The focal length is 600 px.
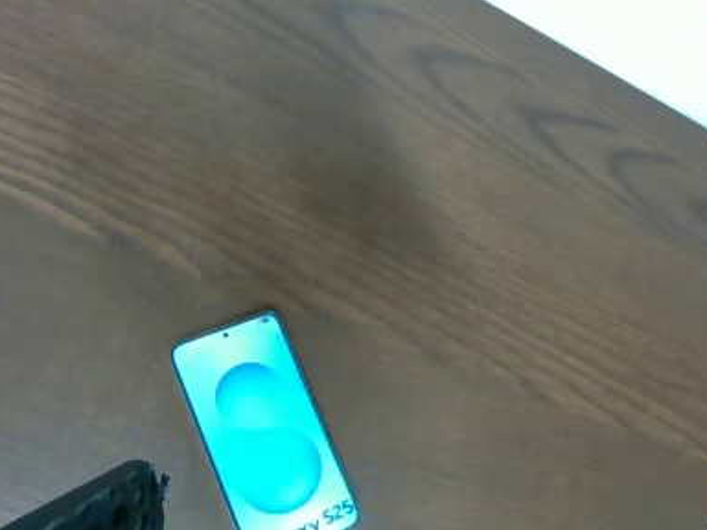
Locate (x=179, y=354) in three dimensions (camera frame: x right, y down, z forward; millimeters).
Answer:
(-103, 54, 377)

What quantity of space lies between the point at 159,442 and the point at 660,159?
1.668 ft

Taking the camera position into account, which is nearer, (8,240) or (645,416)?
(8,240)

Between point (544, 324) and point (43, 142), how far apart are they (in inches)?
14.51

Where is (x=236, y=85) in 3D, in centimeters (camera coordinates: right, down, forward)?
(-8.2, -13.0, 45.6)

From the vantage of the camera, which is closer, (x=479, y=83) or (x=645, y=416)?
(x=645, y=416)

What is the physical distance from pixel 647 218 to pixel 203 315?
402 millimetres

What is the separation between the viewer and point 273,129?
45.3 cm

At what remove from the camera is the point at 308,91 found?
0.471 metres

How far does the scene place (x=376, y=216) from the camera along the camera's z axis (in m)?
0.452

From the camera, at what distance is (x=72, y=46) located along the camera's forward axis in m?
0.431

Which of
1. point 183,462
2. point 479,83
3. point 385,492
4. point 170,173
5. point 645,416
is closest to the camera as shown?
point 183,462

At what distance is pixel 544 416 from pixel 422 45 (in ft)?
1.074

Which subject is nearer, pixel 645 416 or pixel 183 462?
pixel 183 462

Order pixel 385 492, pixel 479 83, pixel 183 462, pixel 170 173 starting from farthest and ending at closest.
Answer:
pixel 479 83 > pixel 170 173 > pixel 385 492 > pixel 183 462

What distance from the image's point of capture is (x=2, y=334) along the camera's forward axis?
0.363m

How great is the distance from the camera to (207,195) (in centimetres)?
42.2

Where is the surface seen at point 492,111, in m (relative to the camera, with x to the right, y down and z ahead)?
(0.123, -0.135, 0.517)

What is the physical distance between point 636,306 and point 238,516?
1.187 feet

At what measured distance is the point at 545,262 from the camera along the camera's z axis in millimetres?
483

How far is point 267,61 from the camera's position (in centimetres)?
47.0

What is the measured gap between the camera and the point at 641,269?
511 mm

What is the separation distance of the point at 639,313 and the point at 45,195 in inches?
17.89
